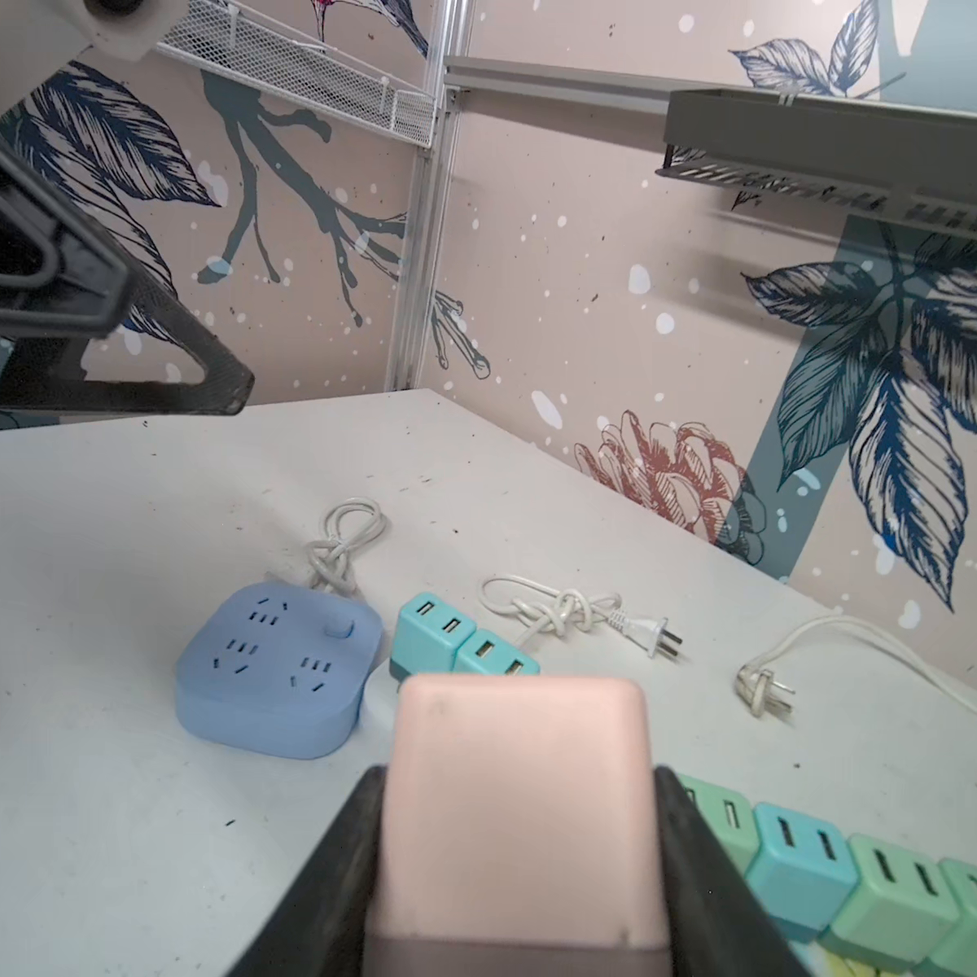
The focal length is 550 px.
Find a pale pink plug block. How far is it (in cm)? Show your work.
Location: (519, 880)
Endpoints: (382, 823), (656, 826)
Size in the image = √((656 - 382)² + (826 - 823)²) = 274 px
True size ≈ 3.9 cm
Distance from the camera = focal length × true size / size in the image = 550 × 3.9 / 274 = 7.8 cm
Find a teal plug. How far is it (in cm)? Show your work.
Location: (432, 625)
Endpoints: (403, 679), (447, 604)
Size in the image = √((447 - 403)² + (679 - 604)²) = 87 px
True size ≈ 4.7 cm
Distance from the camera = focal length × true size / size in the image = 550 × 4.7 / 87 = 29.7 cm
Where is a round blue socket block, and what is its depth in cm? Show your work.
Location: (274, 663)
Endpoints: (187, 646), (362, 690)
Size in the image = √((362 - 187)² + (690 - 646)²) = 180 px
True size ≈ 9.8 cm
Distance from the camera = focal length × true size / size in the image = 550 × 9.8 / 180 = 29.9 cm
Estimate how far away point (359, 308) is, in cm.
82.1
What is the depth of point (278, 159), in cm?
65.2
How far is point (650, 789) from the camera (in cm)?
8.0
